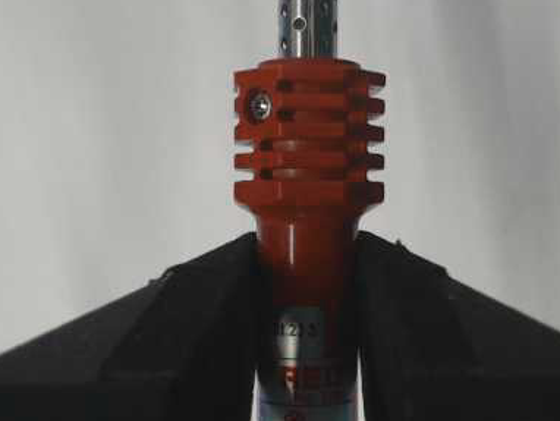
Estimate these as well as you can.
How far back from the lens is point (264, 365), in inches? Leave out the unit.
5.9
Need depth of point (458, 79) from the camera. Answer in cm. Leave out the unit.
22.7
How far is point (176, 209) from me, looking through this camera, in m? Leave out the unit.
0.236
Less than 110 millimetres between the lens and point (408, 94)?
No.
